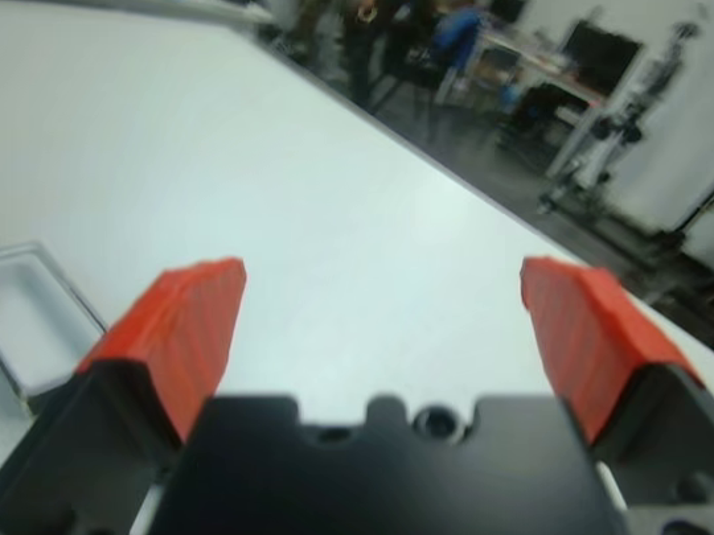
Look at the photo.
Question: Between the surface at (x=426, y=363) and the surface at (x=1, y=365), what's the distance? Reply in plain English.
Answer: My estimate is 9.8 inches.

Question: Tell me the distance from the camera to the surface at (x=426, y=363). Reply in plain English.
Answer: Depth: 11.7 inches.

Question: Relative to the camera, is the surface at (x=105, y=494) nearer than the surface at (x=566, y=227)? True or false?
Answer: True.

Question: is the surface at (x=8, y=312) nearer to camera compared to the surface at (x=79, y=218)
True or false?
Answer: True.

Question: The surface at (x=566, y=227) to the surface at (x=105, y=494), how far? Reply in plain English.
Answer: Estimated: 108.0 inches.

